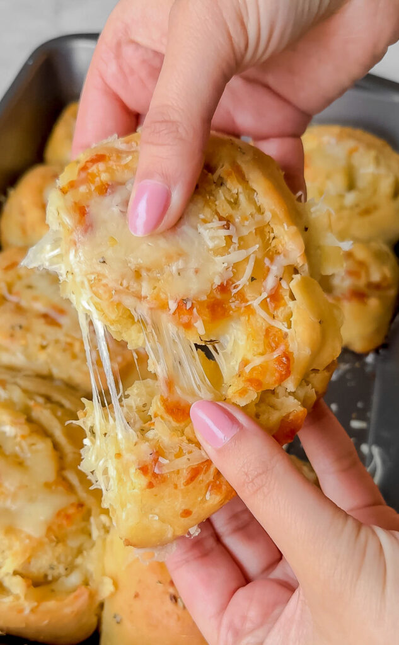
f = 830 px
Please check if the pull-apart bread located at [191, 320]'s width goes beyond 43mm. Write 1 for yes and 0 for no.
1
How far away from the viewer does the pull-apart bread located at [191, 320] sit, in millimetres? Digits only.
253
